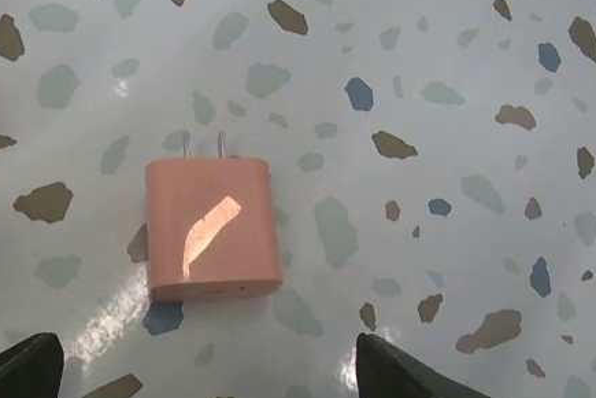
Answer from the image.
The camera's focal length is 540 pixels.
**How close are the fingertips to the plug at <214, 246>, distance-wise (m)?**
The gap is 0.032 meters.

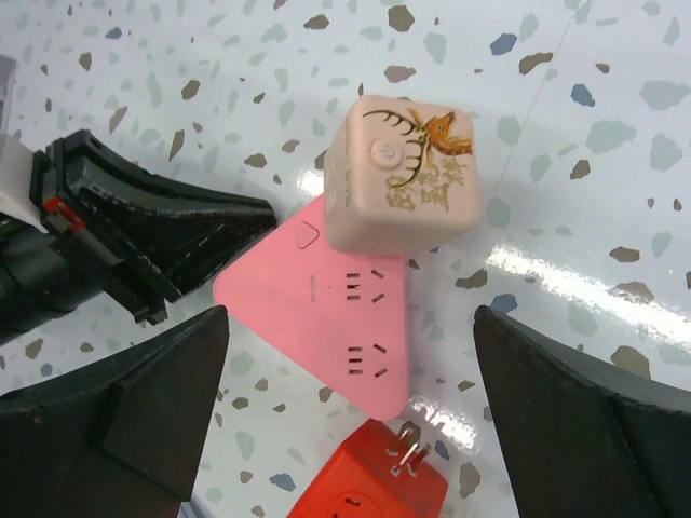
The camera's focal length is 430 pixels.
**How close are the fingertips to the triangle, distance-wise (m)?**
The gap is 0.096 meters.

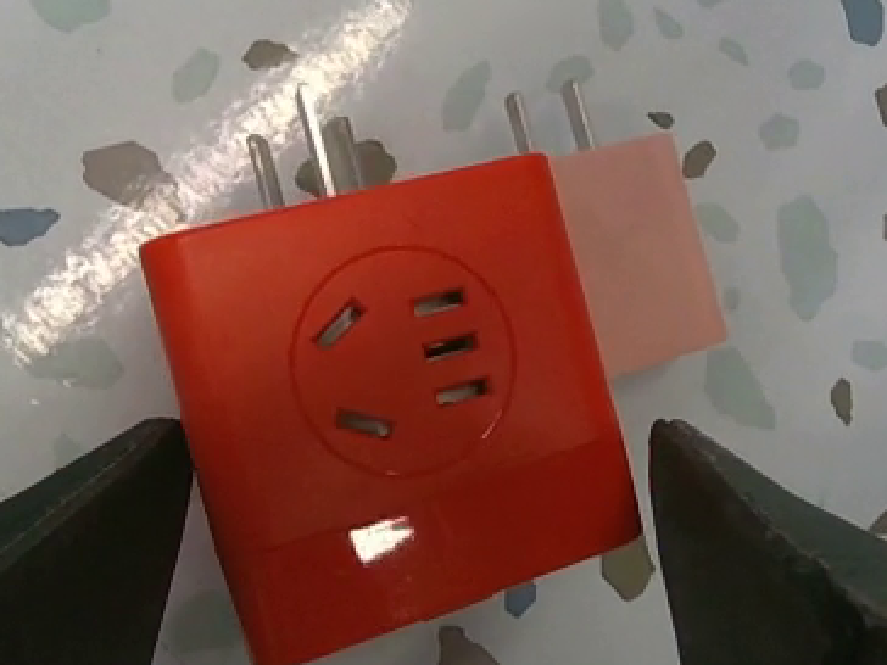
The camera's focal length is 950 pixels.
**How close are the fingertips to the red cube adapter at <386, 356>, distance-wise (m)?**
The gap is 0.026 meters.

